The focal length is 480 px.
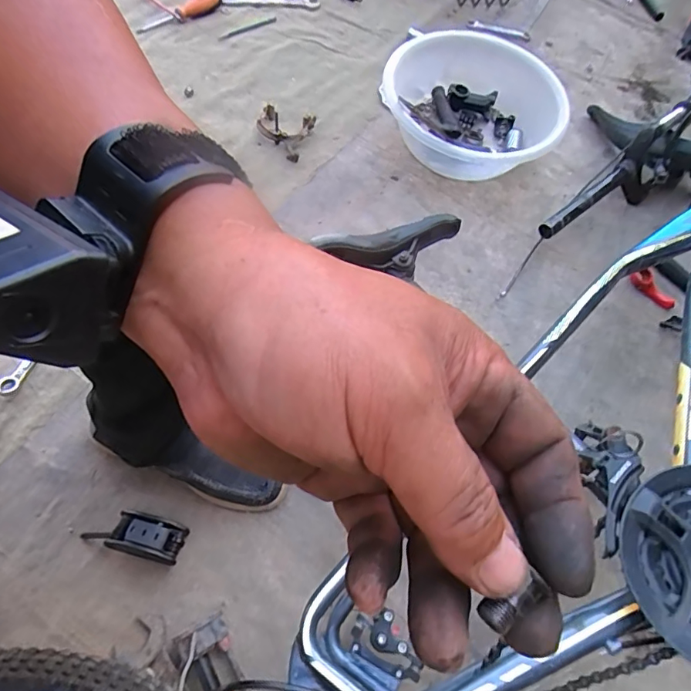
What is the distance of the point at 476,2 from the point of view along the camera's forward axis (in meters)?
1.243

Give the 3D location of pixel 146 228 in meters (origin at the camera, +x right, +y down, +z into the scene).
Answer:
(-0.061, -0.036, 0.147)

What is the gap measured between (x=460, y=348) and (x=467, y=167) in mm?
800

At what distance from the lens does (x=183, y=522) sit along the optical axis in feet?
2.028

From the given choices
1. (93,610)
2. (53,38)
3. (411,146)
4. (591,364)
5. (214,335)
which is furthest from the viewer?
(411,146)

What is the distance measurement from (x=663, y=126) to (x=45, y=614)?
116.1 centimetres

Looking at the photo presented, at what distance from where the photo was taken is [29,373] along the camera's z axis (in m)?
0.684

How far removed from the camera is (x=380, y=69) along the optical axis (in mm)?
1043

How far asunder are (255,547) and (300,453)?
1.802ft

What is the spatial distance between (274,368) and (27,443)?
668 mm

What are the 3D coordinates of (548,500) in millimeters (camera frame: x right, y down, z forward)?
(61, 47, 145)

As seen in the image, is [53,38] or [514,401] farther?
[53,38]

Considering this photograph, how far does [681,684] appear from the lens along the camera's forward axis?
23.55 inches

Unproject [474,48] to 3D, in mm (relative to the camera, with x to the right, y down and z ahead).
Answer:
(247, -569, 922)

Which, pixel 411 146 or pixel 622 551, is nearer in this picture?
pixel 622 551

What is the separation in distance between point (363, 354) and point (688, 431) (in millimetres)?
552

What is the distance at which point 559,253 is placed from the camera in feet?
2.881

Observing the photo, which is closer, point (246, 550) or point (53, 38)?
point (53, 38)

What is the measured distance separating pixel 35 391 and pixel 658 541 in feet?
2.519

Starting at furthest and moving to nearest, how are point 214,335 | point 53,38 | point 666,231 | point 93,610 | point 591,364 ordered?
point 591,364
point 666,231
point 93,610
point 53,38
point 214,335

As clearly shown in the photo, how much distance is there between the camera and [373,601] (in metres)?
0.138

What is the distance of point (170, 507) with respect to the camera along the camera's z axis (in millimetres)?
626

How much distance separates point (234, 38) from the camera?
3.437ft
